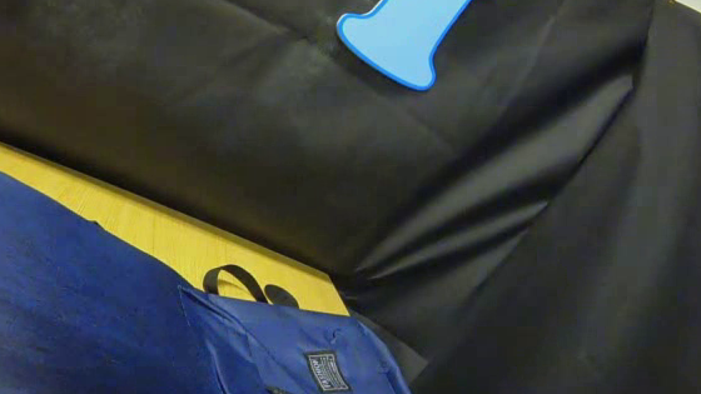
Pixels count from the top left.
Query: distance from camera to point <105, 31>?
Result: ~15.2 inches
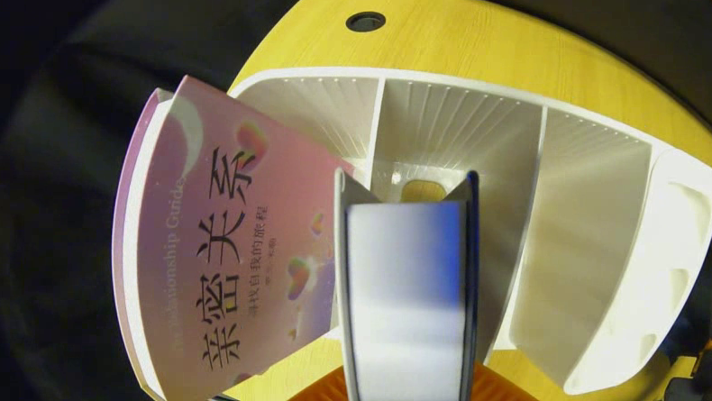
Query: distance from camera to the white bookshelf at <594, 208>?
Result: ~6.8 inches
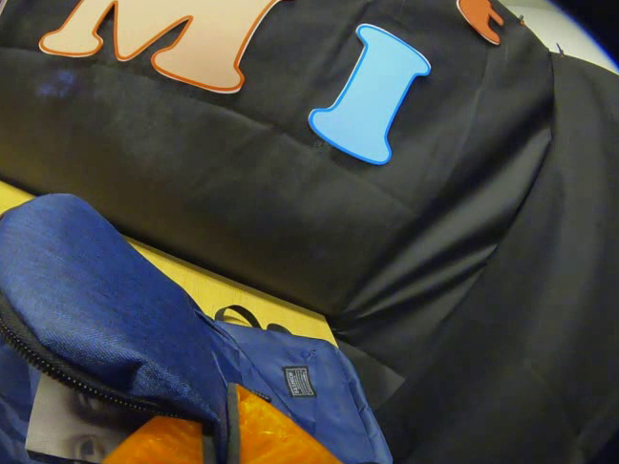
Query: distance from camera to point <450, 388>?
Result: ~21.8 inches
